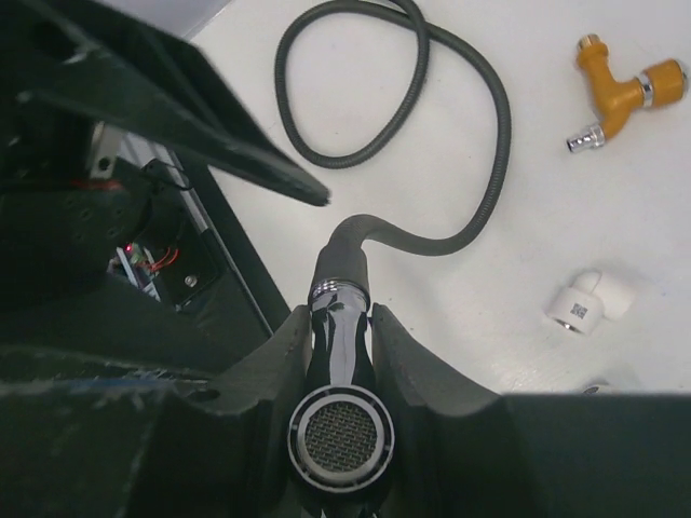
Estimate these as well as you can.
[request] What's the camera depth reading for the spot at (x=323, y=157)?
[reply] 479 mm, roughly.
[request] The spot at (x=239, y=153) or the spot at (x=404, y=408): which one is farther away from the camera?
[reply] The spot at (x=239, y=153).
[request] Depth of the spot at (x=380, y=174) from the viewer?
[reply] Roughly 464 mm.
